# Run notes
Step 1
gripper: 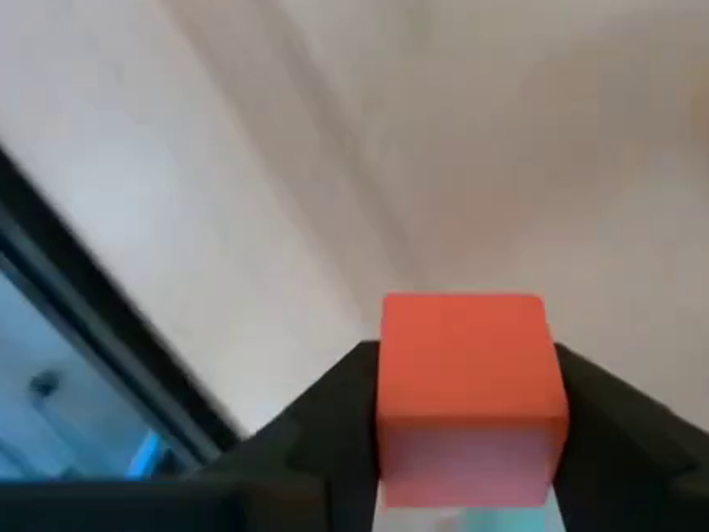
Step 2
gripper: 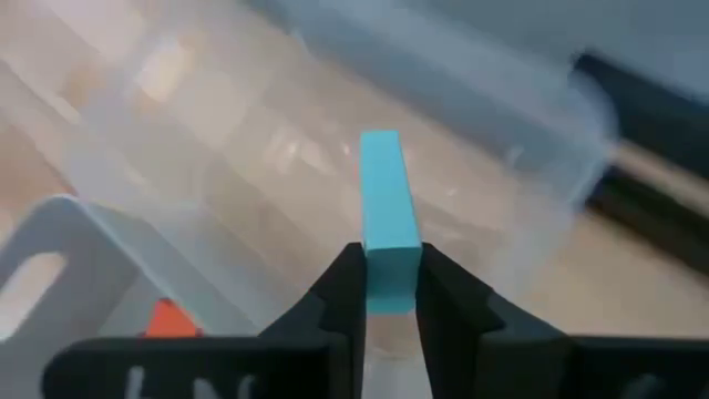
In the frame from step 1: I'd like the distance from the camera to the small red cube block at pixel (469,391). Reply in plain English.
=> The small red cube block at pixel (469,391) sits about 3.3in away.
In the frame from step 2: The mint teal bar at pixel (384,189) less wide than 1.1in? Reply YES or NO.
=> YES
